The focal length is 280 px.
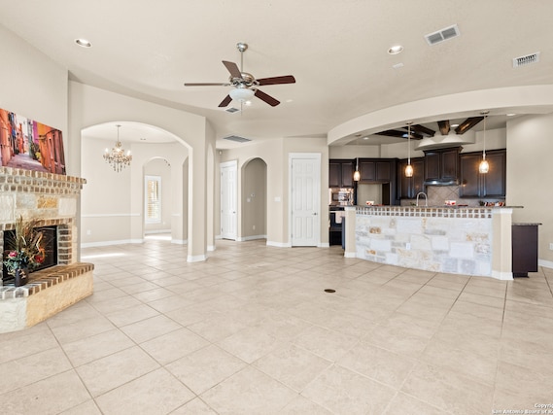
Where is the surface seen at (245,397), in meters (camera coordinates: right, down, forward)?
(-0.20, 1.21, 1.74)

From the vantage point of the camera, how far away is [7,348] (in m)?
2.28

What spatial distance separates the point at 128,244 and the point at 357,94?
7.44m

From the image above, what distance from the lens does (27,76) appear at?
3.16 meters

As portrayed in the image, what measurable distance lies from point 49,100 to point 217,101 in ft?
8.17

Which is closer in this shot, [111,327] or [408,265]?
[111,327]

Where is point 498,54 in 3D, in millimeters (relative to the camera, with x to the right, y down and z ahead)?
(2836, -1962, 3676)

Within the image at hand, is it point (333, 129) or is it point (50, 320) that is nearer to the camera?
point (50, 320)

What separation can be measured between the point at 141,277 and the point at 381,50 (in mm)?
4875

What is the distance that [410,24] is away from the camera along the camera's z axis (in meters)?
3.00

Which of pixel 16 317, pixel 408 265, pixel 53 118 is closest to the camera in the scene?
pixel 16 317

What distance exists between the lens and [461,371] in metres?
2.09

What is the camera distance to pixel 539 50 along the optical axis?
11.8 ft

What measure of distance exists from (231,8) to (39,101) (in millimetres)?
2696

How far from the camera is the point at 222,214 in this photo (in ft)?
31.9

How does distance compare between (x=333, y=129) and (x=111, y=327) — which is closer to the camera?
(x=111, y=327)

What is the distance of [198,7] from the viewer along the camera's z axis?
2.63m

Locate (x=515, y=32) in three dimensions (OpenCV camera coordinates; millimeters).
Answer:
(2657, -1953, 3200)

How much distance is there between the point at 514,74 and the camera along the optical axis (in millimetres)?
4241

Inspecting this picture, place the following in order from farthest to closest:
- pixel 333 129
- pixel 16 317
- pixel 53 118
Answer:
pixel 333 129, pixel 53 118, pixel 16 317

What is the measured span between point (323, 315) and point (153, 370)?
5.87 ft

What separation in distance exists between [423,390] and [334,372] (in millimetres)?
570

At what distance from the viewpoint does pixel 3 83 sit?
2862 millimetres
